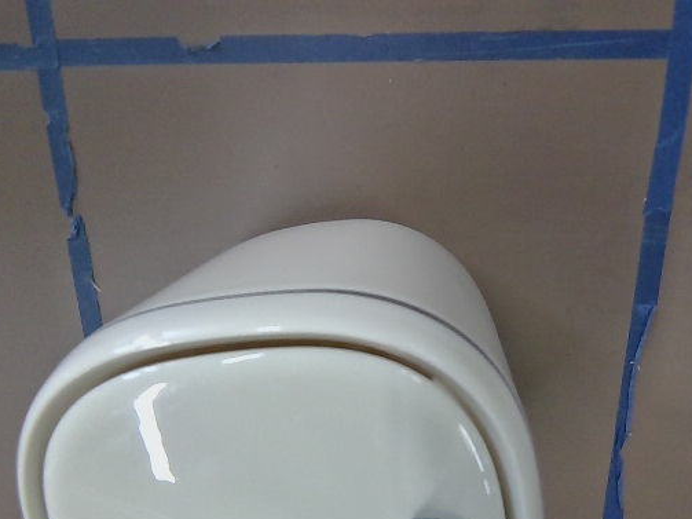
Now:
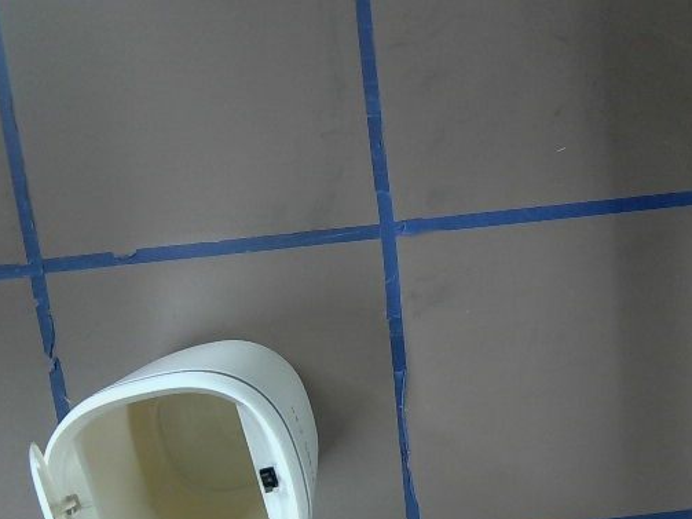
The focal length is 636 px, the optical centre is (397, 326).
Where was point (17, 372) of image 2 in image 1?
[17, 233]
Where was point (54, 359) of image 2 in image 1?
[75, 219]
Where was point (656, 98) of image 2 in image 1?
out of view
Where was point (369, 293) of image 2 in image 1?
[623, 162]
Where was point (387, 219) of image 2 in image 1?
[687, 22]
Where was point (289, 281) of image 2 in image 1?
[484, 124]
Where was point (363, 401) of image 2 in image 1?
[573, 346]
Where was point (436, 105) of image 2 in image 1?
out of view
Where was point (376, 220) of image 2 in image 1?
[666, 23]
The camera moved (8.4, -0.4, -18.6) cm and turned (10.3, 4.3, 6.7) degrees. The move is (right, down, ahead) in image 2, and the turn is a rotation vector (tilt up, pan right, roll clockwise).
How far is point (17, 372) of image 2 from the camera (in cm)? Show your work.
Match in image 1: (17, 233)
Lens distortion: small
Without the rotation = (17, 233) rotated by (-10.3, -4.3, -6.7) degrees = (-51, 396)
Disparity in x = -51 − 17 = -68 px
Pixels from centre = -51 − 397 = -448 px
Depth = (focal length × move right − pixels from centre × move ahead) ÷ disparity = (636 × 8.4 − (-448) × (-18.6)) ÷ (-68) = (5342.4 − 8332.8) ÷ (-68) = -2990.4 ÷ (-68) = 44.0 cm
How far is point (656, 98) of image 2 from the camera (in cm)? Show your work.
Match in image 1: out of view, so can't triangulate
Depth by eye ≈ 43.2 cm
